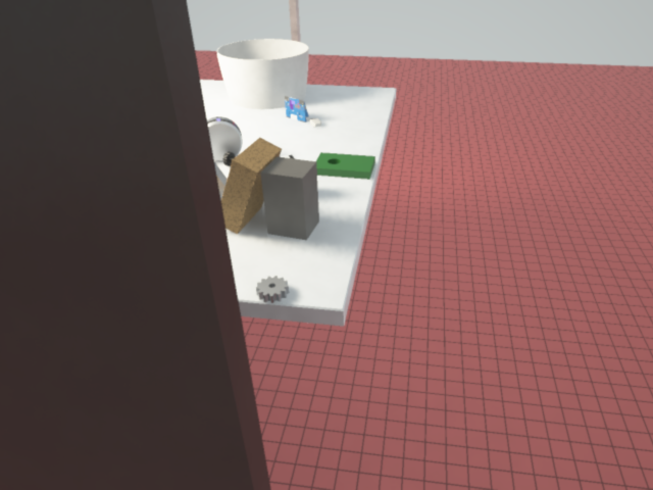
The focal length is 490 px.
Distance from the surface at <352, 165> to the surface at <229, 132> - 25cm
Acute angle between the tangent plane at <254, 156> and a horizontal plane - 23°
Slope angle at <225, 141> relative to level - 90°
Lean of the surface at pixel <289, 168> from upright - 90°
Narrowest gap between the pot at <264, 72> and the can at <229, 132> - 27cm
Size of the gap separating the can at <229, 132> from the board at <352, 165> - 15cm
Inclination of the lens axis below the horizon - 34°
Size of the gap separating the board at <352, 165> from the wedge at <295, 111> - 22cm
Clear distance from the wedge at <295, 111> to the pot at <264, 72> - 6cm
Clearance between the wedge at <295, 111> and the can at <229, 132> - 22cm
